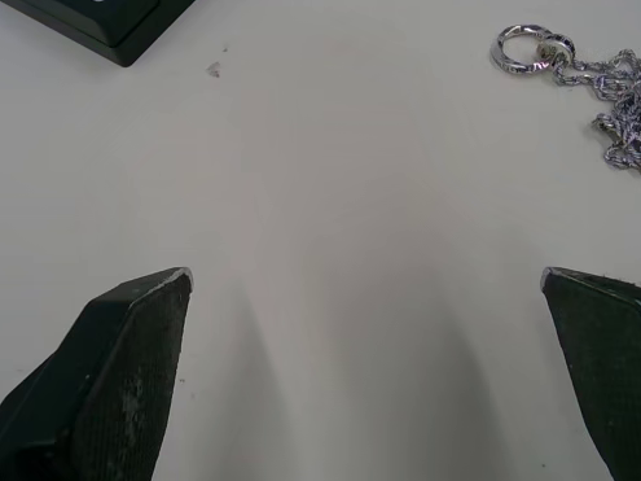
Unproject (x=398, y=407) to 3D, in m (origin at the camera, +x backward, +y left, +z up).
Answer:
(-0.123, -0.019, -0.040)

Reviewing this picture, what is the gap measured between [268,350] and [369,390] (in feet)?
0.09

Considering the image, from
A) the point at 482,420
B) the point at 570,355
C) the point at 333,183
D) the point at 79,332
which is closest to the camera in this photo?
the point at 79,332

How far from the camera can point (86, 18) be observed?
15.9cm

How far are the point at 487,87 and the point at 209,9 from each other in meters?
0.10

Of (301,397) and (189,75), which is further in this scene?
(189,75)

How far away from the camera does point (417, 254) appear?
0.453 feet

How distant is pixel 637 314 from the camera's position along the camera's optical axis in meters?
0.07

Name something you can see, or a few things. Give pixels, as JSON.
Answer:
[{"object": "silver chain", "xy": [619, 106]}]

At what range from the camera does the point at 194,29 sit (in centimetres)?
18.0

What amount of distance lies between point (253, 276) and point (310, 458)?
48 millimetres

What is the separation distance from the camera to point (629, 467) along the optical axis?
0.07m

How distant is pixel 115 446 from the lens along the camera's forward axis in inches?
2.54

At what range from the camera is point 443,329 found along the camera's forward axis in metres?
0.13

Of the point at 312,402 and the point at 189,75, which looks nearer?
the point at 312,402

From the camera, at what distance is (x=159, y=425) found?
0.08m

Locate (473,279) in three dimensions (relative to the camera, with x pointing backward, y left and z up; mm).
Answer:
(-133, -40, -10)

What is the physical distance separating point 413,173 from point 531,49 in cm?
6.2
